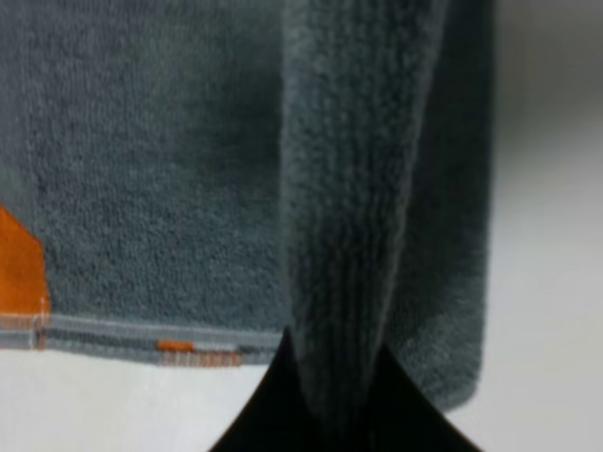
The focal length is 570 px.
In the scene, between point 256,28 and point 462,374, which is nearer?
point 256,28

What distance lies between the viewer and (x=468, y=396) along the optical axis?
0.223m

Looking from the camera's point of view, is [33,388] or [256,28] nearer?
[256,28]

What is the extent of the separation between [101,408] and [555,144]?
0.202 meters

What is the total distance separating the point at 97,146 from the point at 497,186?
0.144 metres

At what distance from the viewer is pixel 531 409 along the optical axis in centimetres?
22.3

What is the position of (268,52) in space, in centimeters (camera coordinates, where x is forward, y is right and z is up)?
(19.4, -1.1, 5.8)

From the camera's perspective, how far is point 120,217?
8.28 inches

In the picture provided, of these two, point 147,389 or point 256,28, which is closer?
point 256,28

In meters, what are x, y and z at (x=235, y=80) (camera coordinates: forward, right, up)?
(0.197, -0.022, 0.049)

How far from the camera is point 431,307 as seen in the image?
0.215m

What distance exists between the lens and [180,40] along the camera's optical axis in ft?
0.639

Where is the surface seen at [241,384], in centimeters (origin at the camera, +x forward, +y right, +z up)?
(22.8, -2.3, -6.4)

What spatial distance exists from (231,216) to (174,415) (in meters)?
0.087

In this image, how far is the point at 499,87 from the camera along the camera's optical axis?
0.203 m

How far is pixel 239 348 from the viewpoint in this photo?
22.3 centimetres

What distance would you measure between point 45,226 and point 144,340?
0.056m

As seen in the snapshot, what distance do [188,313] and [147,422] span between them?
5.2 cm

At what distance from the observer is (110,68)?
0.649 feet

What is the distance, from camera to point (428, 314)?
0.216 meters

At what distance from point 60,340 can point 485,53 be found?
0.190 meters
